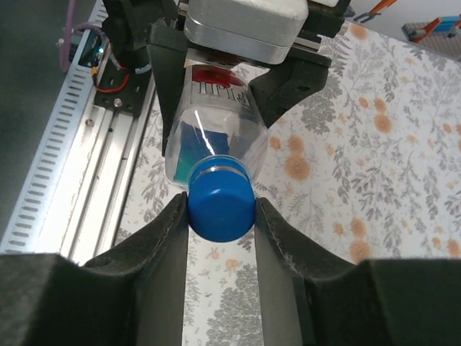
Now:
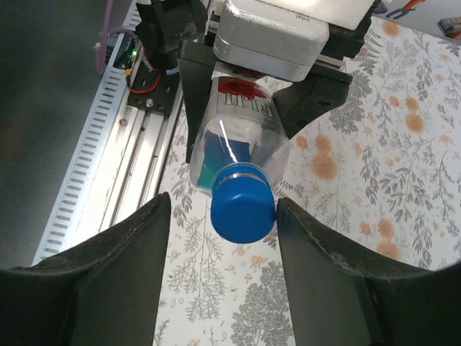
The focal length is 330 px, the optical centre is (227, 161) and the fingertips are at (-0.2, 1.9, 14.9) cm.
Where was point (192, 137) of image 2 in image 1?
[167, 129]
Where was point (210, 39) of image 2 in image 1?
[181, 24]
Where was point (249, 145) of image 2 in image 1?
[227, 136]
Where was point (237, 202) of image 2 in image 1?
[215, 198]
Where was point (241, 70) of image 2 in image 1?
[216, 57]
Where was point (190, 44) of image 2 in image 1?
[160, 29]
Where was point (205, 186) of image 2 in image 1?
[182, 181]
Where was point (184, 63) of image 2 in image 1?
[155, 49]
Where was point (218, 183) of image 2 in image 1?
[194, 177]
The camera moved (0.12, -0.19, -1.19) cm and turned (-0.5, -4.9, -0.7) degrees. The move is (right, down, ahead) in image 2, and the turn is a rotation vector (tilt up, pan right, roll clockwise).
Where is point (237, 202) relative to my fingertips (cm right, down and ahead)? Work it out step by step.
Same point in image 1: (215, 198)
Lens distortion: small
With the camera's turn undone = (215, 198) rotated by (0.5, 4.9, 0.7) degrees = (243, 195)
Disparity in y = 195 − 202 = -7 px, too small to triangulate
Depth ≈ 14.5 cm
Right of the camera = (x − centre x) × depth ÷ focal length = (237 − 227) × 14.5 ÷ 330 = 0.4 cm
Down from the camera = (y − centre y) × depth ÷ focal length = (202 − 161) × 14.5 ÷ 330 = 1.8 cm
From the fingertips = (right, down, depth) − fingertips = (0.4, 1.8, 14.5) − (-0.2, 1.9, 14.9) = (0.6, -0.1, -0.4) cm
Would the fingertips close on that exact spot? yes
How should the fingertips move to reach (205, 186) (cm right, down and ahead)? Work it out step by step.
Same point in image 1: (182, 181)
Lens distortion: small
With the camera's turn undone = (182, 181) rotated by (0.5, 4.9, 0.7) degrees = (210, 178)
Disparity in y = 178 − 186 = -8 px, too small to triangulate
Depth ≈ 19.9 cm
Right of the camera = (x − centre x) × depth ÷ focal length = (205 − 227) × 19.9 ÷ 330 = -1.3 cm
Down from the camera = (y − centre y) × depth ÷ focal length = (186 − 161) × 19.9 ÷ 330 = 1.5 cm
From the fingertips = (right, down, depth) − fingertips = (-1.3, 1.5, 19.9) − (-0.2, 1.9, 14.9) = (-1.1, -0.4, 5.0) cm
Would the fingertips close on that exact spot? no
